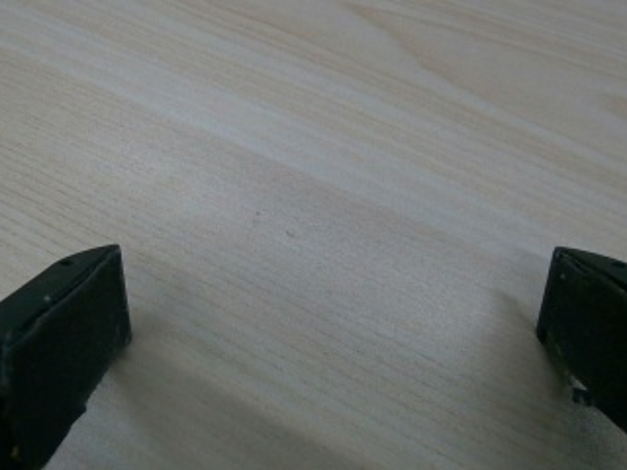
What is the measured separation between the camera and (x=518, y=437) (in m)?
0.09

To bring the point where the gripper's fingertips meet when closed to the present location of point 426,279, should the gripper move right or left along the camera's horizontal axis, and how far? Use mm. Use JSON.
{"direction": "right", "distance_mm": 24}

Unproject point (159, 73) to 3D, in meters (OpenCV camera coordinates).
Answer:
(-0.049, -0.051, 0.133)

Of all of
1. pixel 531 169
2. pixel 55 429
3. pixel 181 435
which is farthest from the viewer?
pixel 531 169

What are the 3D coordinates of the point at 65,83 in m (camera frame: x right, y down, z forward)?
(-0.078, -0.048, 0.130)

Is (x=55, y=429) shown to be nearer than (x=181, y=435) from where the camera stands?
Yes

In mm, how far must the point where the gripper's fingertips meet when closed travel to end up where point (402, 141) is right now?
41

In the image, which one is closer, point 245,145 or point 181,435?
point 181,435

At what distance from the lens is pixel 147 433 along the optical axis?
0.290 ft

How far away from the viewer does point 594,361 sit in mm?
75

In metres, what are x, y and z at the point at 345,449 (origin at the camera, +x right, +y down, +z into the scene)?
(0.007, 0.045, 0.089)

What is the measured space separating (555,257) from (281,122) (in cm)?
8.0

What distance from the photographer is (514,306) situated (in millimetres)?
104

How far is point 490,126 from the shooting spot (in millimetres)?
127

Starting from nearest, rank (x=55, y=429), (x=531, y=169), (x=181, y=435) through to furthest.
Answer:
(x=55, y=429)
(x=181, y=435)
(x=531, y=169)

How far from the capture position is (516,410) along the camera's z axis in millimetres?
94

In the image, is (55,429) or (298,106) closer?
(55,429)

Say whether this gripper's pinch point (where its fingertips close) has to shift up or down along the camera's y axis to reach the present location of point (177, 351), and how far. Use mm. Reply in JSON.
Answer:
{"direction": "down", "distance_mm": 20}

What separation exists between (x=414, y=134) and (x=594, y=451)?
0.286ft

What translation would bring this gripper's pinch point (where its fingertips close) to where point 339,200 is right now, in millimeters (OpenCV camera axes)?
(3, -16, 2)

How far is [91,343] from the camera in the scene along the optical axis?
7.0cm

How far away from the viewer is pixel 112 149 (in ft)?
0.39

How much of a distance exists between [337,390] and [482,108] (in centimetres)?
9.3

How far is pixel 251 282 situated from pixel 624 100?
12.5 centimetres

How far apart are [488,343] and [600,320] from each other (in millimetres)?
30

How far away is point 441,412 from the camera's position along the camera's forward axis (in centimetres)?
9.3
